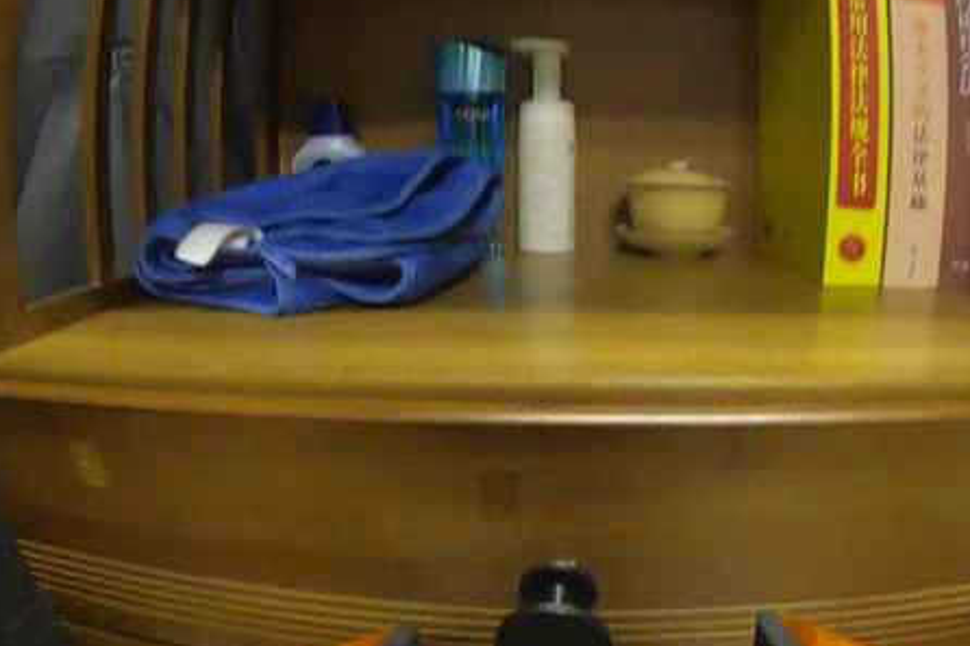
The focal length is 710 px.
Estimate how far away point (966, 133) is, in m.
0.386
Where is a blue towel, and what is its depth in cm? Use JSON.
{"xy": [327, 233], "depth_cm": 33.8}
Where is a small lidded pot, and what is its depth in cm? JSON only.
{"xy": [677, 203], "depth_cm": 48.5}
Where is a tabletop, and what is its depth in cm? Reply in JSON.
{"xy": [577, 353], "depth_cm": 27.5}
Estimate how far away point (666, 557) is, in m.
0.254
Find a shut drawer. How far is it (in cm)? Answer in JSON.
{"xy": [577, 516], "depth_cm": 24.8}
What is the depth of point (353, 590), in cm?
25.9
